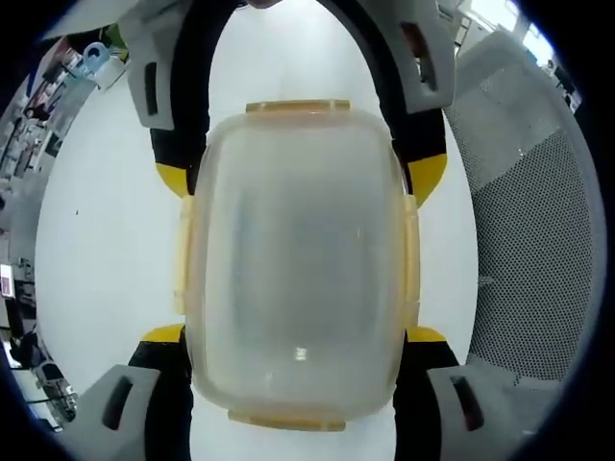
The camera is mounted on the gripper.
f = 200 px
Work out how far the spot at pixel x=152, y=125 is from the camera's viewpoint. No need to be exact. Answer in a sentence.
The estimated depth of the spot at pixel x=152, y=125 from the camera is 3 inches.
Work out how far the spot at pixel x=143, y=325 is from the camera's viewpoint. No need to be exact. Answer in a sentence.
The estimated depth of the spot at pixel x=143, y=325 from the camera is 6 inches.
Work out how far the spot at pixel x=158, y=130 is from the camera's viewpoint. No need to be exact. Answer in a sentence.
The estimated depth of the spot at pixel x=158, y=130 from the camera is 3 inches.
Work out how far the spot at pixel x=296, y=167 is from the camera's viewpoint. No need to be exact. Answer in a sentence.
The estimated depth of the spot at pixel x=296, y=167 from the camera is 6 inches.
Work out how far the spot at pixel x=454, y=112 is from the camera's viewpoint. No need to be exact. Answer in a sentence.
The estimated depth of the spot at pixel x=454, y=112 from the camera is 7 inches.
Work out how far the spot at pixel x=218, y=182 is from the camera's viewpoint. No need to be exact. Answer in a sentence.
The estimated depth of the spot at pixel x=218, y=182 from the camera is 6 inches.
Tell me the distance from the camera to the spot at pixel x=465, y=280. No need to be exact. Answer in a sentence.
Along the camera's viewing axis, the spot at pixel x=465, y=280 is 6 inches out.
